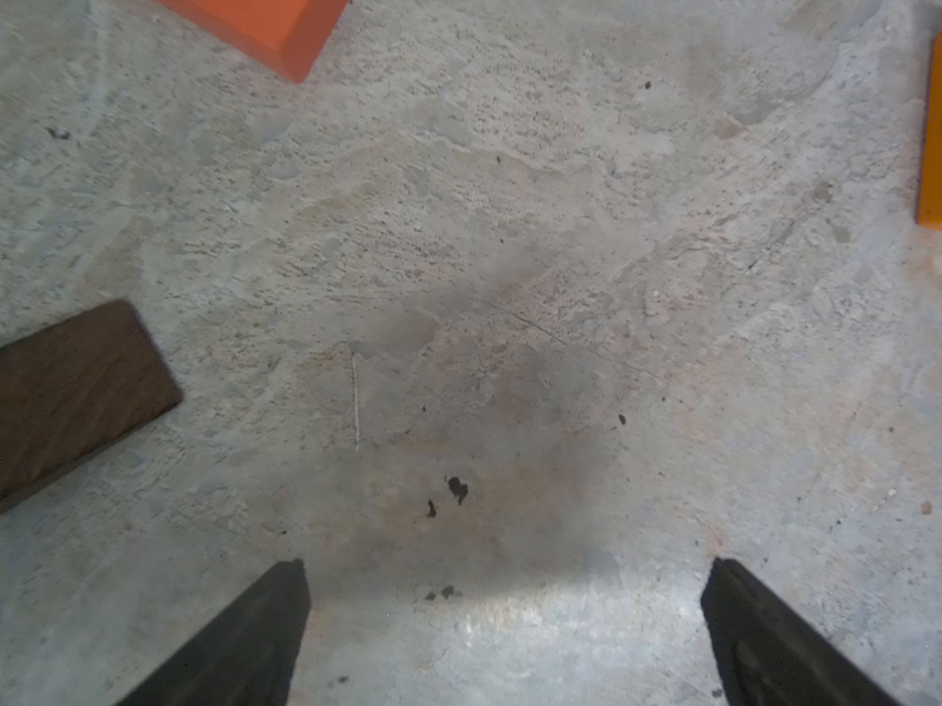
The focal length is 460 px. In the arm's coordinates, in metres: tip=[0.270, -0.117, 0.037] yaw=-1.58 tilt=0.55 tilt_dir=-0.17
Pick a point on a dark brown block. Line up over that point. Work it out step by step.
Dark brown block: pixel (4, 424)
Where the gripper would land: (491, 526)
Offset right in the picture ≈ -0.111 m
Offset up in the picture ≈ 0.030 m
Picture right, in the arm's axes = (cos(yaw), sin(yaw)) = (cos(-1.58), sin(-1.58)) = (-0.009, -1.000)
Picture up, in the arm's axes = (-sin(yaw), cos(yaw)) = (1.000, -0.009)
Move = offset right × picture right + offset up × picture up = -0.111 × (-0.009, -1.000) + 0.030 × (1.000, -0.009) = (0.031, 0.111) m
New position = tip + move = (0.270, -0.117) + (0.031, 0.111) = (0.301, -0.006) m
Distance to move = √(0.031² + 0.111²) = 0.115 m
Lined up before moving (within 0.02 m)? 0.115 ≥ 0.02, so no
